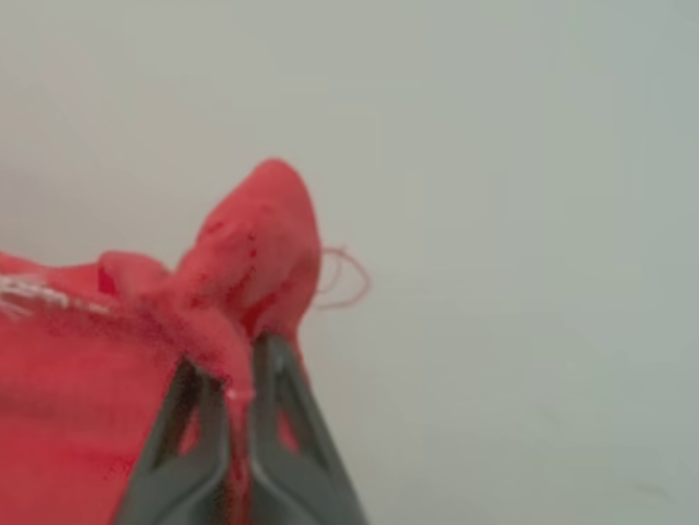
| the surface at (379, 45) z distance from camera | 27.1 cm |
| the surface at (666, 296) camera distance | 30.6 cm |
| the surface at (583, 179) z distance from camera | 28.9 cm |
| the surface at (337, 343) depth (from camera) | 31.8 cm |
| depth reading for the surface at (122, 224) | 29.8 cm |
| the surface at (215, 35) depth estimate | 27.0 cm |
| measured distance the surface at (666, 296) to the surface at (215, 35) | 20.0 cm |
